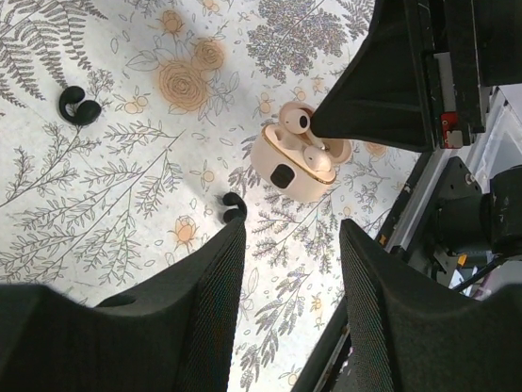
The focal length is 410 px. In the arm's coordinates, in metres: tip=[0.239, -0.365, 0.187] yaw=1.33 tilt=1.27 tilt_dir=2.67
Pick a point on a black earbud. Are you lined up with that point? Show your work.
Black earbud: at (88, 109)
Spot straight below the gripper: (149, 262)
Offset right in the picture ≈ -0.057 m
Offset up in the picture ≈ 0.096 m
Picture right, in the arm's axes = (cos(yaw), sin(yaw)) = (cos(1.33), sin(1.33)) = (0.238, 0.971)
Picture up, in the arm's axes = (-sin(yaw), cos(yaw)) = (-0.971, 0.238)
Move = offset right × picture right + offset up × picture up = -0.057 × (0.238, 0.971) + 0.096 × (-0.971, 0.238) = (-0.107, -0.032) m
Target = tip + move = (0.239, -0.365) + (-0.107, -0.032) = (0.132, -0.397) m
Distance to move = √((-0.107)² + (-0.032)²) = 0.112 m
Lined up (within 0.02 m)? 0.112 ≥ 0.02, so no
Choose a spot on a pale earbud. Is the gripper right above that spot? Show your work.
Pale earbud: at (316, 156)
Spot straight below the gripper: (149, 262)
Offset right in the picture ≈ 0.056 m
Offset up in the picture ≈ 0.056 m
Picture right, in the arm's axes = (cos(yaw), sin(yaw)) = (cos(1.33), sin(1.33)) = (0.238, 0.971)
Picture up, in the arm's axes = (-sin(yaw), cos(yaw)) = (-0.971, 0.238)
Move = offset right × picture right + offset up × picture up = 0.056 × (0.238, 0.971) + 0.056 × (-0.971, 0.238) = (-0.041, 0.068) m
Target = tip + move = (0.239, -0.365) + (-0.041, 0.068) = (0.198, -0.297) m
Distance to move = √((-0.041)² + 0.068²) = 0.079 m
Lined up (within 0.02 m)? 0.079 ≥ 0.02, so no
